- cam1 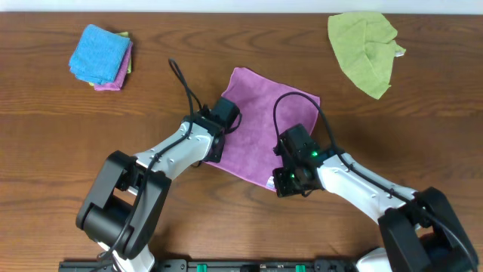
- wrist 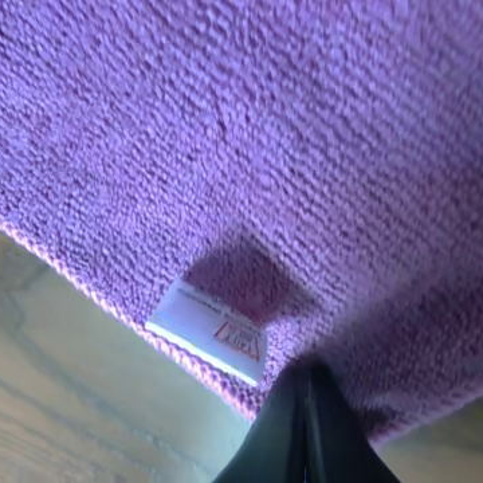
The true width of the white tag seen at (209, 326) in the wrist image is 12 millimeters.
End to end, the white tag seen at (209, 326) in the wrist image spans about 25 millimeters.
